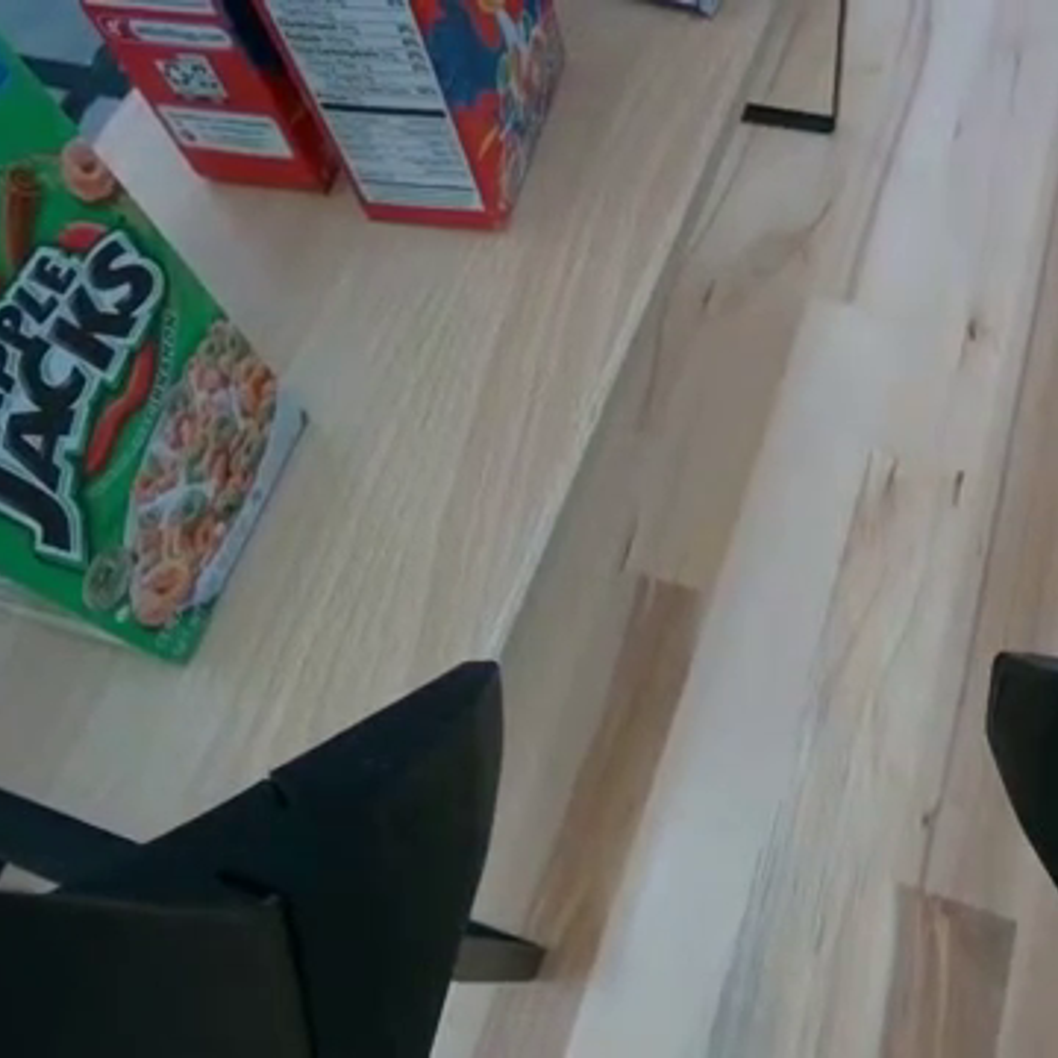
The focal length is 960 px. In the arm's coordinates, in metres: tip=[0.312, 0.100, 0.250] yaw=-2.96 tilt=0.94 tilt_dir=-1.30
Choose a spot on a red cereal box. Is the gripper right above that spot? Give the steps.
Red cereal box: at (427, 74)
Going straight down, the gripper lands at: (783, 999)
Error right in the image ≈ -0.065 m
Error up in the image ≈ 0.165 m
Image right, in the arm's axes = (cos(yaw), sin(yaw)) = (cos(-2.96), sin(-2.96)) = (-0.984, -0.181)
Image up, in the arm's axes = (-sin(yaw), cos(yaw)) = (0.181, -0.984)
Move = error right × image right + error up × image up = -0.065 × (-0.984, -0.181) + 0.165 × (0.181, -0.984) = (0.094, -0.151) m
Goal = tip + move = (0.312, 0.100) + (0.094, -0.151) = (0.406, -0.051) m
Length of the move = √(0.094² + (-0.151)²) = 0.178 m
Lined up (within 0.02 m)? 0.178 ≥ 0.02, so no
